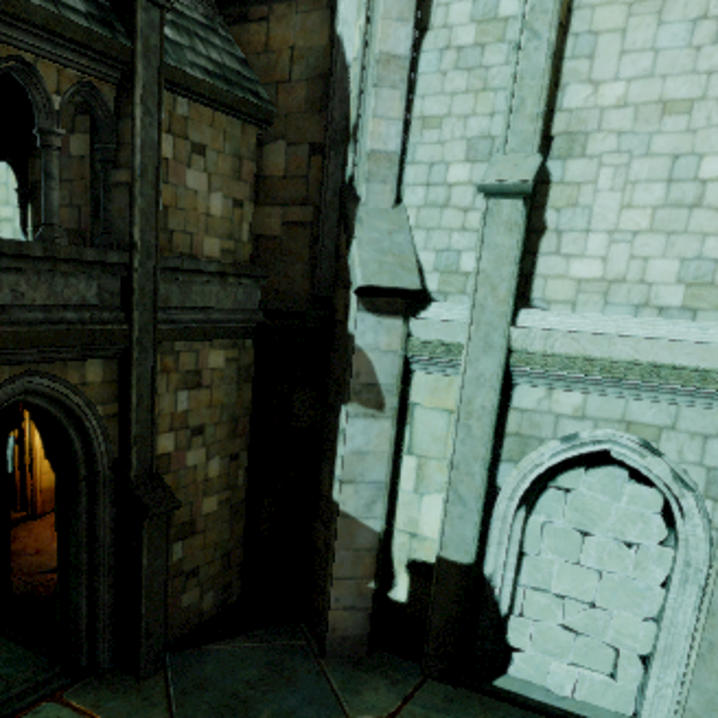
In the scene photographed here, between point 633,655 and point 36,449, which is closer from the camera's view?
point 633,655

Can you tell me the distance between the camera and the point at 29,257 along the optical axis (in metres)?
7.59

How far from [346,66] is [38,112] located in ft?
15.5

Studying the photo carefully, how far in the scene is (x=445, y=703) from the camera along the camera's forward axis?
9737 millimetres

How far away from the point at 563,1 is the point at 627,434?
5444 millimetres

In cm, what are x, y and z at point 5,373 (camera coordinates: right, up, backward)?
(-398, -17, -752)

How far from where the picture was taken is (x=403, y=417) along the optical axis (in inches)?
424

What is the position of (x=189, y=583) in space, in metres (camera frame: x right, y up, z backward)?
(-2.75, -3.64, -10.67)

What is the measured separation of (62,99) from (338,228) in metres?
4.33

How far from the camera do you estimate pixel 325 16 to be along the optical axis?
11474 millimetres

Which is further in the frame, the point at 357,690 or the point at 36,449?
the point at 36,449

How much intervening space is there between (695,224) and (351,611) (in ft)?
23.0

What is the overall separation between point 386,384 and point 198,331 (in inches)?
113

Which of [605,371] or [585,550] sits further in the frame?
[585,550]

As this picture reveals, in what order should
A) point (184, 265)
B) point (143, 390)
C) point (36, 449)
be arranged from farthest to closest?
point (36, 449) > point (184, 265) > point (143, 390)

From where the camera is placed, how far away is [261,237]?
12.1 m

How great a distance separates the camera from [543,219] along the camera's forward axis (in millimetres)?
10052

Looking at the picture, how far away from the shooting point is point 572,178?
391 inches

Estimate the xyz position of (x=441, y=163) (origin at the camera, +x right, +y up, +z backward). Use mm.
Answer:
(1078, 2649, -10681)

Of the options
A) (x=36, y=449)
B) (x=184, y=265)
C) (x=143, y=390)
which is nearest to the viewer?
(x=143, y=390)

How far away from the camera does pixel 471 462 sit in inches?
395

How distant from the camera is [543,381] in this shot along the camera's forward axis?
9.83 m

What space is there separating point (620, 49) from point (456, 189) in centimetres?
243
